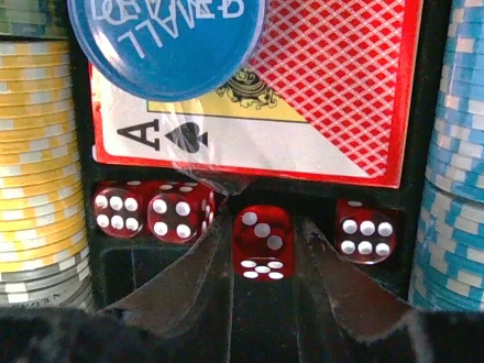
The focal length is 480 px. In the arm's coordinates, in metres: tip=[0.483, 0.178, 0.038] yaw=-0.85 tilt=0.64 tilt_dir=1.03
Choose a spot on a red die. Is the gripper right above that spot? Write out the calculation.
Red die: pixel (263, 232)
Spot straight below the gripper: (263, 225)
Offset right in the picture ≈ 0.001 m
Offset up in the picture ≈ 0.002 m
Picture right, in the arm's axes = (cos(yaw), sin(yaw)) = (cos(-0.85), sin(-0.85)) = (0.660, -0.751)
Picture up, in the arm's axes = (-sin(yaw), cos(yaw)) = (0.751, 0.660)
Move = offset right · picture right + offset up · picture up = 0.001 · (0.660, -0.751) + 0.002 · (0.751, 0.660) = (0.002, 0.001) m
New position = tip + move = (0.483, 0.178) + (0.002, 0.001) = (0.485, 0.179) m
Length of the move = √(0.002² + 0.001²) = 0.002 m
Lined up (within 0.02 m)? 0.002 < 0.02, so yes
